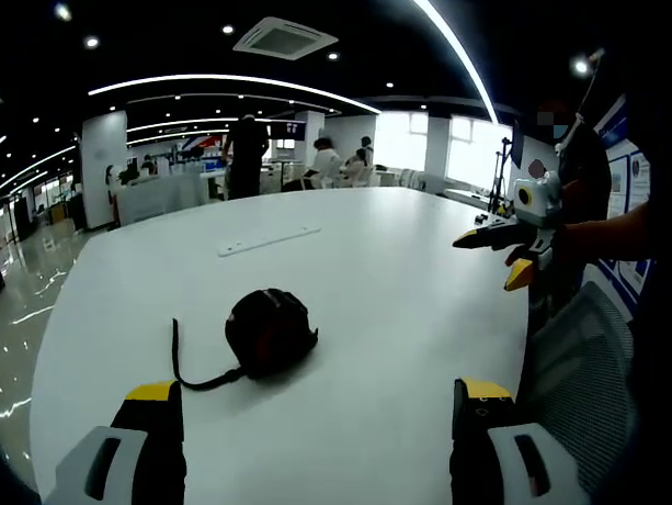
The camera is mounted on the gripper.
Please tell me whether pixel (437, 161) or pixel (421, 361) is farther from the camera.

pixel (437, 161)

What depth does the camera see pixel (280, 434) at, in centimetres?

around 15.6 centimeters

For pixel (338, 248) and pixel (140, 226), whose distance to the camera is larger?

pixel (140, 226)

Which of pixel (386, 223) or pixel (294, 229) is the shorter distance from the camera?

pixel (294, 229)

